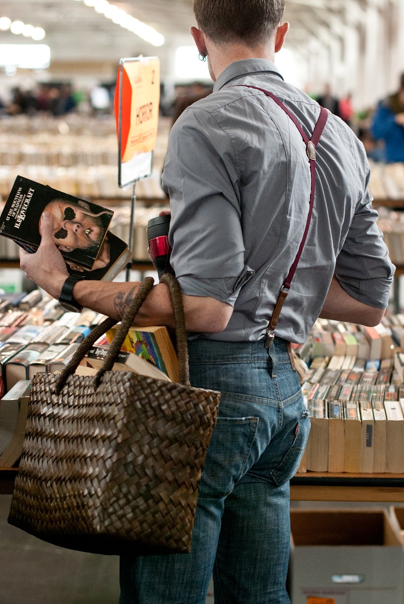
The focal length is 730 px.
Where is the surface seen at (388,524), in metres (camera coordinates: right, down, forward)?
(0.60, 0.72, 2.35)

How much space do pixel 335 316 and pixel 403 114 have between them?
634 cm

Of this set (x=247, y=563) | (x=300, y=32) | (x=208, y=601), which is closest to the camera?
(x=247, y=563)

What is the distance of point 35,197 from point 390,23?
1738cm

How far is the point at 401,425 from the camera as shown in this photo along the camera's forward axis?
1960mm

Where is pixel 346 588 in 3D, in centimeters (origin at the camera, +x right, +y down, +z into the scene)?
(44, 88, 224)

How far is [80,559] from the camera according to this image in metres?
2.80

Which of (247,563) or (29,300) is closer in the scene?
(247,563)

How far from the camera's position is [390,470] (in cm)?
195

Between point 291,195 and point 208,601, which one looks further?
point 208,601

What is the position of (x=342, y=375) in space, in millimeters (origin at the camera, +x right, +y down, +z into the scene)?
(452, 237, 2346)

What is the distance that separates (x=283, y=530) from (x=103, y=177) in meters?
5.41

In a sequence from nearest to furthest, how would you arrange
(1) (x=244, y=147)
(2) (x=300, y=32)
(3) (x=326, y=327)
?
(1) (x=244, y=147) < (3) (x=326, y=327) < (2) (x=300, y=32)

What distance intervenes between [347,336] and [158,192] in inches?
171

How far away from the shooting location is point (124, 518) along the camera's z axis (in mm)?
1238

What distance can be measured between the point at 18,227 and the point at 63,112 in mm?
19578

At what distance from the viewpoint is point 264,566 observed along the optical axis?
4.92 ft

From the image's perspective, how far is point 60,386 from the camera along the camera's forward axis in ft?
4.44

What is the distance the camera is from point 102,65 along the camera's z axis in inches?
1354

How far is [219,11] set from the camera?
1316mm

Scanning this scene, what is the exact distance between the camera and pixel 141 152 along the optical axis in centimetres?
265

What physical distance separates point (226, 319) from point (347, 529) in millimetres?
1416

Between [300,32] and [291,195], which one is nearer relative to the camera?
[291,195]
